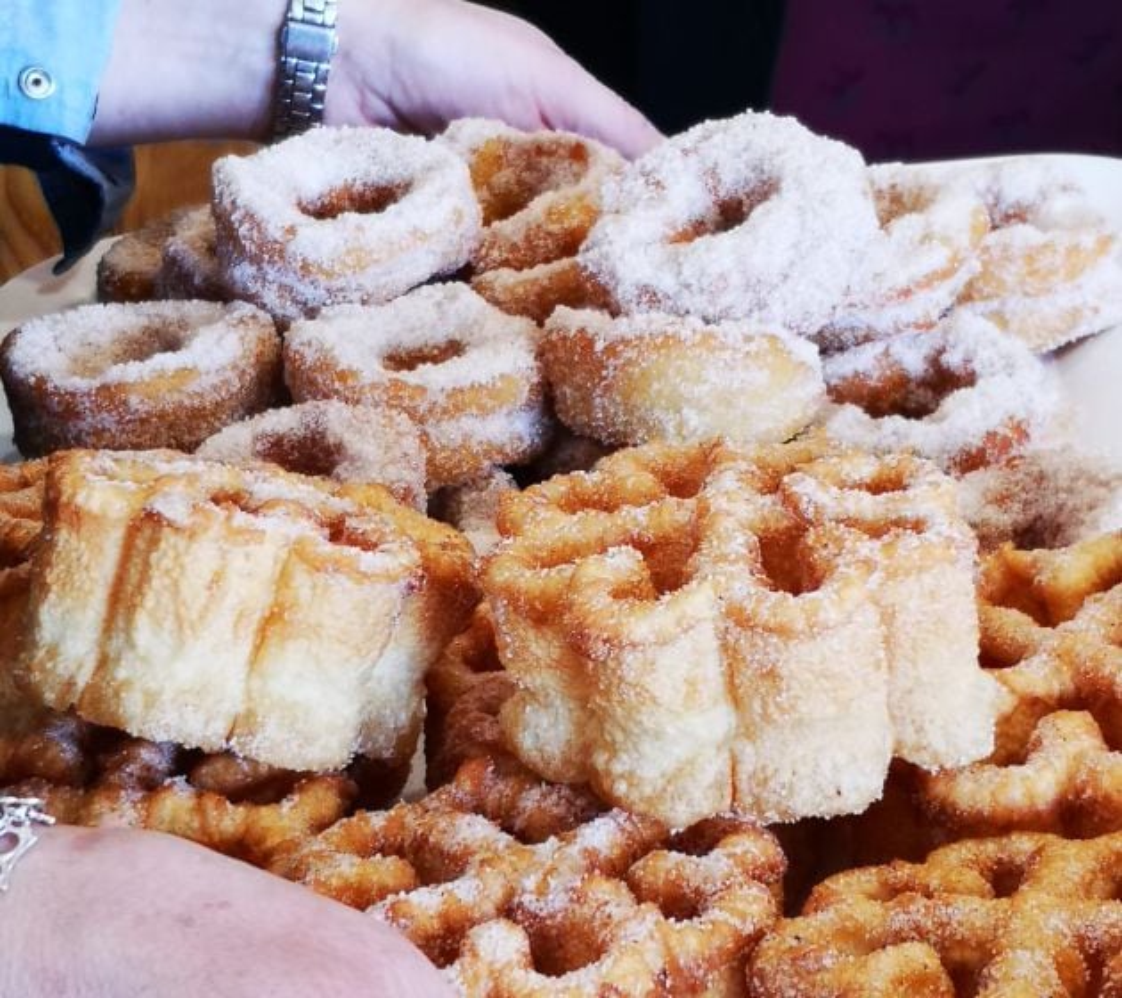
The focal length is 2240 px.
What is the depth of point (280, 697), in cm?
37.5
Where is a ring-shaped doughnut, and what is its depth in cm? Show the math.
Position in the image: (738, 223)
Edges: (585, 245), (873, 209)
Size in the image = √((873 − 585)² + (245 − 209)²) = 290 px
True size ≈ 6.0 cm
Depth = focal length × true size / size in the image = 2240 × 6.0 / 290 = 46.3 cm
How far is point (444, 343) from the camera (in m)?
0.48
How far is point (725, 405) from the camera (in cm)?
44.4
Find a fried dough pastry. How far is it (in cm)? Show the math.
Position in the image: (736, 629)
Edges: (497, 622), (975, 633)
Size in the image = √((975 − 497)² + (633 − 622)²) = 478 px
True size ≈ 7.7 cm
Depth = focal length × true size / size in the image = 2240 × 7.7 / 478 = 36.1 cm
